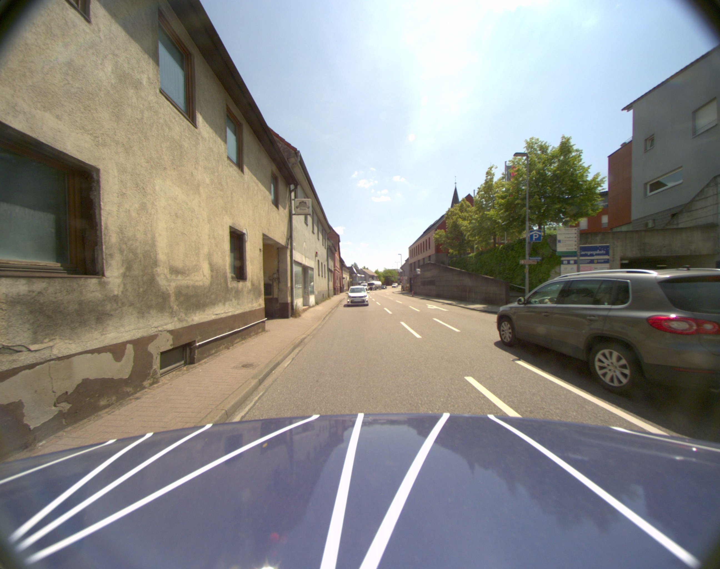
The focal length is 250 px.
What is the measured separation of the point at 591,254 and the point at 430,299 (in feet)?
41.3

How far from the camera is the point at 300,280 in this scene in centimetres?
1341

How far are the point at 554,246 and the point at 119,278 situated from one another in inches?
725

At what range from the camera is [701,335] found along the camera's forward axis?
2.51 meters

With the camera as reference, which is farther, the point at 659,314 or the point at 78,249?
the point at 659,314

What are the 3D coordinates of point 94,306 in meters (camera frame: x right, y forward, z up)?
(-2.88, 2.74, -0.21)

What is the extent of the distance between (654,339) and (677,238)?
17.1 meters

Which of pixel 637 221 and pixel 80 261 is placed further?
pixel 637 221

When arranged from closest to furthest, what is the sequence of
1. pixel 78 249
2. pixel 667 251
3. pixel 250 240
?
1. pixel 78 249
2. pixel 250 240
3. pixel 667 251

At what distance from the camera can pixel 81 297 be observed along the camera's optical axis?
8.60 ft

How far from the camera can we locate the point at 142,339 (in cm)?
332

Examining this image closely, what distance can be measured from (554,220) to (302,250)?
52.4 feet

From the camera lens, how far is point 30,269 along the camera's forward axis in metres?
2.52

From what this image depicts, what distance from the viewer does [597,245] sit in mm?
14062

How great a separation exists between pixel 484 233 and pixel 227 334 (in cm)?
2162

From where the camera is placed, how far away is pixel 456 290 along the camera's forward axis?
23.3 metres

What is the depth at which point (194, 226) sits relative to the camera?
4.49 meters

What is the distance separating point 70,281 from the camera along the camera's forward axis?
2675 mm

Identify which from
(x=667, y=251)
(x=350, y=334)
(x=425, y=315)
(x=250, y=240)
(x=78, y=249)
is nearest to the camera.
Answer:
(x=78, y=249)

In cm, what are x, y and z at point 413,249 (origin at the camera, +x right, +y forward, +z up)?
(1059, 5128, 770)

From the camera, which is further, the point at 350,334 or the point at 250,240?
the point at 350,334

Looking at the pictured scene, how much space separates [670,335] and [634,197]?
26.1 m

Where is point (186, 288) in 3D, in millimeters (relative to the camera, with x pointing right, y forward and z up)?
(-2930, 4239, -27)
